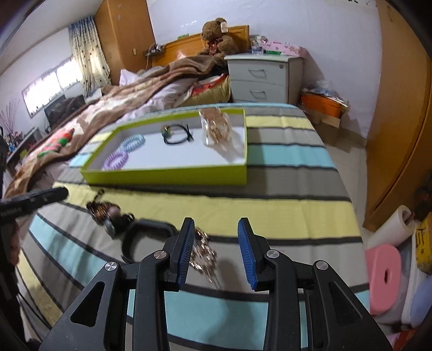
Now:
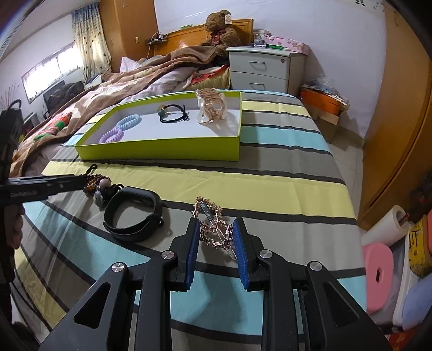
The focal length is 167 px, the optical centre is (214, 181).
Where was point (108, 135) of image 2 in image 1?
[113, 157]
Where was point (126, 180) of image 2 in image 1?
[136, 209]
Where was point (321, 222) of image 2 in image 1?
[327, 244]
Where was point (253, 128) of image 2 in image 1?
[258, 147]
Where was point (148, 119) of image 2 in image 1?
[151, 139]
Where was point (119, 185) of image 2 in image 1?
[130, 215]
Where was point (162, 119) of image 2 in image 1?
[166, 140]
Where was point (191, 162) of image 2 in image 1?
[199, 188]
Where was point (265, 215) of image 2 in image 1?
[274, 241]
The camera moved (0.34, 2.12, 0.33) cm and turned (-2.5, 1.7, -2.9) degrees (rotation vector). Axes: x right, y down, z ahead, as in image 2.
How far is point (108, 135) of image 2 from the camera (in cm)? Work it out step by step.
Same point in image 1: (113, 157)
Lens distortion: too large to triangulate
Depth by eye ≈ 26.1 cm
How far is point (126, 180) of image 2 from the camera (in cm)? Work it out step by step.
Same point in image 1: (136, 209)
Lens distortion: too large to triangulate
Depth by eye ≈ 18.5 cm
